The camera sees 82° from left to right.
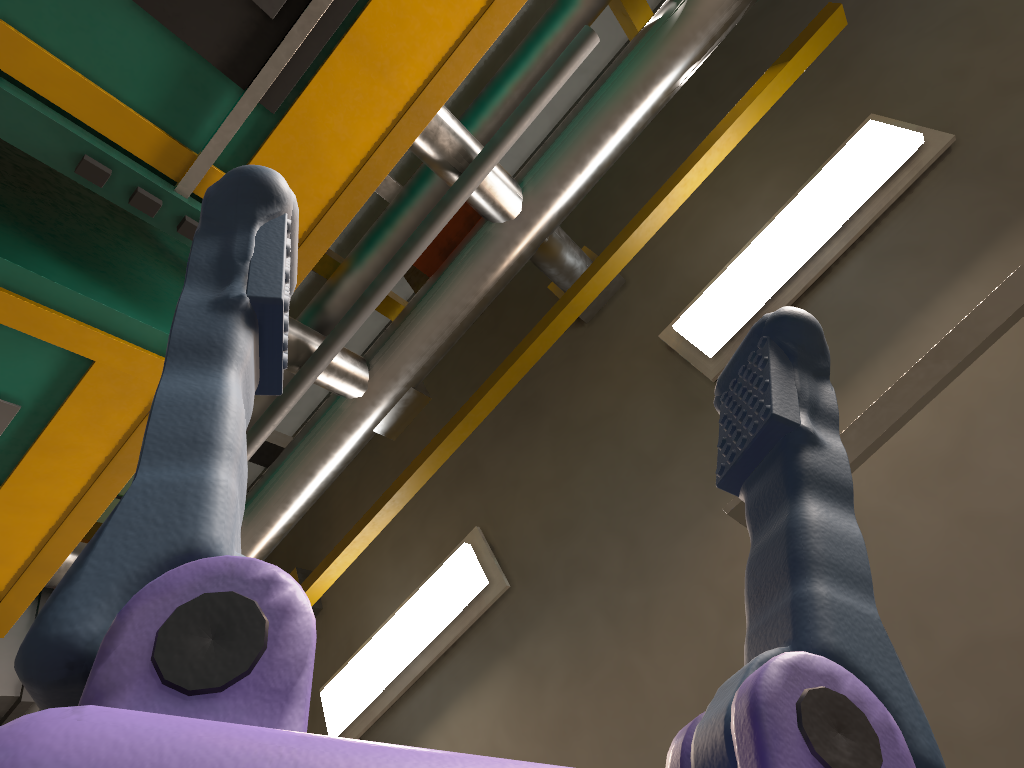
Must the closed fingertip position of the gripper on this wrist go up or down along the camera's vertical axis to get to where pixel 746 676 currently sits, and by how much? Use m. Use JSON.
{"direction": "down", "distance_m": 0.057}

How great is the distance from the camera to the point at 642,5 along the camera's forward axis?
4.277 m

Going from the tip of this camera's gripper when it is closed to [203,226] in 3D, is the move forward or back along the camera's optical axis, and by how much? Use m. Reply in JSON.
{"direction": "back", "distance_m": 0.031}

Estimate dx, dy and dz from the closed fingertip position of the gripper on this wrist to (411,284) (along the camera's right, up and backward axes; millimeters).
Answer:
(-782, 750, -4413)

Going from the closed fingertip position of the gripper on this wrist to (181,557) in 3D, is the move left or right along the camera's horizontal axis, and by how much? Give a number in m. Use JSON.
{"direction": "left", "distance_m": 0.038}

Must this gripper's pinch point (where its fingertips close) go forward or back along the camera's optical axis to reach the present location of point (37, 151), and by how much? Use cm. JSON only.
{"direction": "forward", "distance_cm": 211.8}

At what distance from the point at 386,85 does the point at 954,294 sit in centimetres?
302.4

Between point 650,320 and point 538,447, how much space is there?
1.230 meters

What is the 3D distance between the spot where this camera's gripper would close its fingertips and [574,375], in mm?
4325

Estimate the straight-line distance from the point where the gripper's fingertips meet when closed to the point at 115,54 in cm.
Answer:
293.1

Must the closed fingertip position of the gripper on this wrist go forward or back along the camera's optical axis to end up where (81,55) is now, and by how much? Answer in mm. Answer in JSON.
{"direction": "forward", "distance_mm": 2108}

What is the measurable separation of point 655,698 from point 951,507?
1.722 m

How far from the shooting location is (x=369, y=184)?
2.933 meters

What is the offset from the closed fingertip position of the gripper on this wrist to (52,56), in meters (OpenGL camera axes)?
(-1.718, 1.201, -2.055)

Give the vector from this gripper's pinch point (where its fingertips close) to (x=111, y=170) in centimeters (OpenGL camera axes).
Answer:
(-162.6, 84.4, -224.3)

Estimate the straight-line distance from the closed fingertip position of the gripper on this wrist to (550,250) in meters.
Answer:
4.073

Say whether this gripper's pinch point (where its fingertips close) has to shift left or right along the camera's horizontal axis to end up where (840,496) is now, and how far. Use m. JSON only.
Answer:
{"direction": "right", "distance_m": 0.050}

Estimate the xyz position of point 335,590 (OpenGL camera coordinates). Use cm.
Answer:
(-154.7, -180.9, -514.3)

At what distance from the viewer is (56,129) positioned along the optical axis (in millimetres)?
2239

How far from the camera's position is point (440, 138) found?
3339mm
